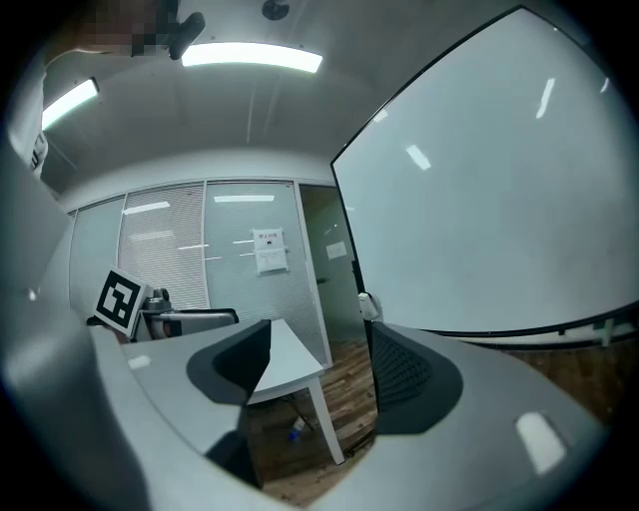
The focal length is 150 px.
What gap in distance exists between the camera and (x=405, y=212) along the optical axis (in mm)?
470

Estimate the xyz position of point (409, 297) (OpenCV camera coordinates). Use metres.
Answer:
(0.325, 0.163, 0.488)

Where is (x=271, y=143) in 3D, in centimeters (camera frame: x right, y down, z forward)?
(-70.8, -159.1, 184.6)

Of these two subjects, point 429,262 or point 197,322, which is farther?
point 429,262

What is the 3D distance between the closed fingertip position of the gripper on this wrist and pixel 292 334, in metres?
0.936

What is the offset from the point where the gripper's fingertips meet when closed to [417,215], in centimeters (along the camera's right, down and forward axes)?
(32.6, -17.7, 32.8)

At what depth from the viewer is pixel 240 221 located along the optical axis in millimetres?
1481

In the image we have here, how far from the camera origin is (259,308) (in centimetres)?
138.3

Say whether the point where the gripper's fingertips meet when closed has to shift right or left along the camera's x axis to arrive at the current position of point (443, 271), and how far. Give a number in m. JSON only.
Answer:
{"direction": "right", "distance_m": 0.382}

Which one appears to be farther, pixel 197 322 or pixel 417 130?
pixel 417 130

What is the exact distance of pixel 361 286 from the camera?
2.261 feet

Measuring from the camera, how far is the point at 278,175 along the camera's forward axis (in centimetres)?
178.0

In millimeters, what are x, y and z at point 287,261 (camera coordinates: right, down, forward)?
(-356, 98, 1601)

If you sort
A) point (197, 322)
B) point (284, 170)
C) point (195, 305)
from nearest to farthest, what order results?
point (197, 322)
point (195, 305)
point (284, 170)

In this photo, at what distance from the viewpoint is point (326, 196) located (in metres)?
2.081

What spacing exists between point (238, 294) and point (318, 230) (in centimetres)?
119.3

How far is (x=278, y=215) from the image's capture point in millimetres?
1675

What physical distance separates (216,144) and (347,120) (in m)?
2.060

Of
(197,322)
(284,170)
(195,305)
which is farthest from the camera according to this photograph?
(284,170)

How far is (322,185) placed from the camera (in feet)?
6.531

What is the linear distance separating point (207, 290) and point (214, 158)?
1.608m

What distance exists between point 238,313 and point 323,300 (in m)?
1.115

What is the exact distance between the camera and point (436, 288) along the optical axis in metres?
0.401

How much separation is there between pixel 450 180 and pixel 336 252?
1666 millimetres

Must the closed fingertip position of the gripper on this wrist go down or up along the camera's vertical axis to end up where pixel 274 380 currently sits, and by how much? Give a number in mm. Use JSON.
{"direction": "down", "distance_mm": 408}

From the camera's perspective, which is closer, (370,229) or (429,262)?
(429,262)

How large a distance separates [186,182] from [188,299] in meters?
1.282
